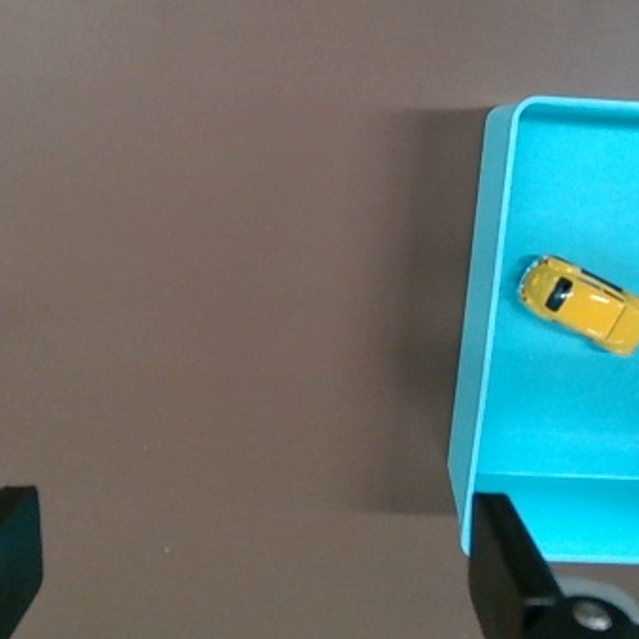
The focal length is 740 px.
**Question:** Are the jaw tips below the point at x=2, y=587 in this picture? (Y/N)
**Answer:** N

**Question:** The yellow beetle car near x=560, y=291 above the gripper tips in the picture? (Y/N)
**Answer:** Y

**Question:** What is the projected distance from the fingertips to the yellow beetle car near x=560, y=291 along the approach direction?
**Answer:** 38 centimeters

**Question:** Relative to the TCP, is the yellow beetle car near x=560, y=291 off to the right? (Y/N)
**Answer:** Y

